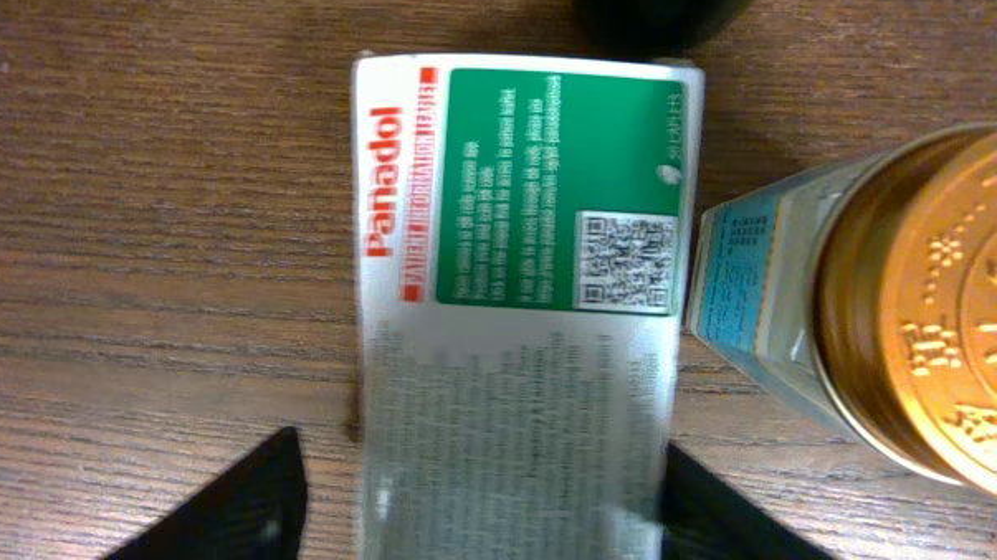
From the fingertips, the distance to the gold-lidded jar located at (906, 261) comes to 70 millimeters.
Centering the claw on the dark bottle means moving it 29 millimeters to the right and 72 millimeters up.
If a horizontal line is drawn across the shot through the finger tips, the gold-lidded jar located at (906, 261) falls above it.
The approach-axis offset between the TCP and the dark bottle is 17 millimeters.
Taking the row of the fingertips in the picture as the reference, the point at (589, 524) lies below it.
